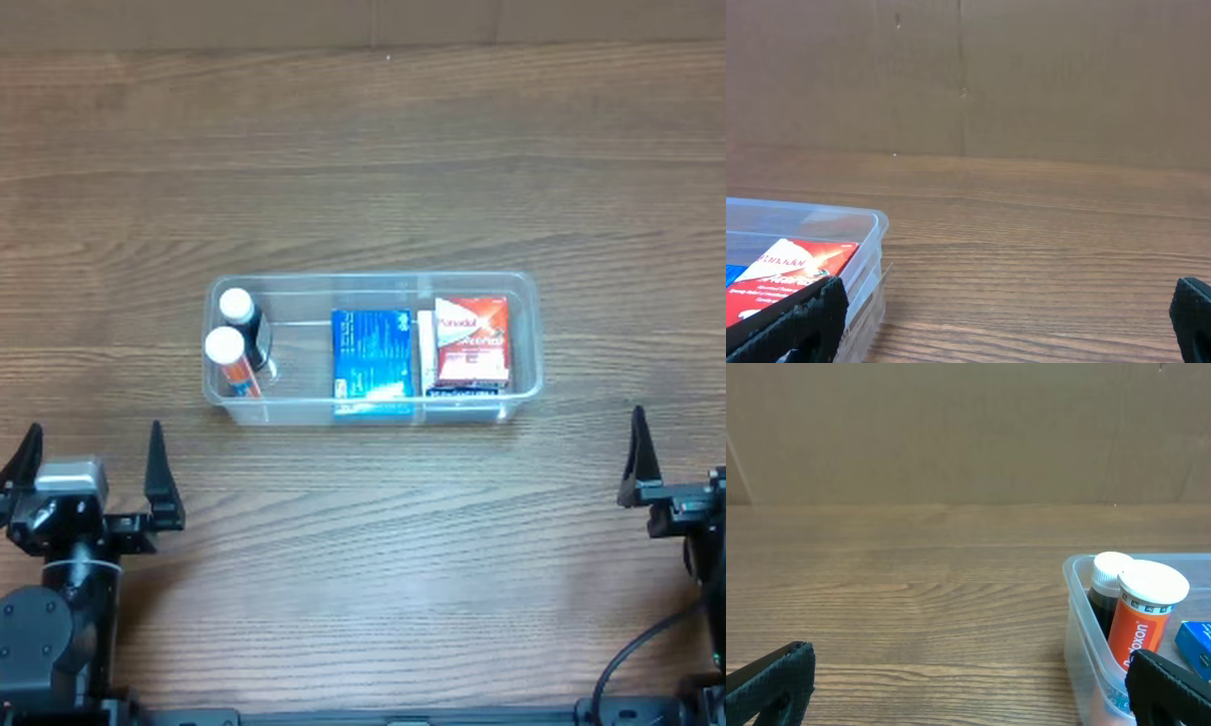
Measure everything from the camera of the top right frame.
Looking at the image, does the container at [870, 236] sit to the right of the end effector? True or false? False
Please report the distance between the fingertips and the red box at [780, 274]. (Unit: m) About 0.227 metres
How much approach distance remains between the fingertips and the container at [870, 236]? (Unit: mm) About 137 millimetres
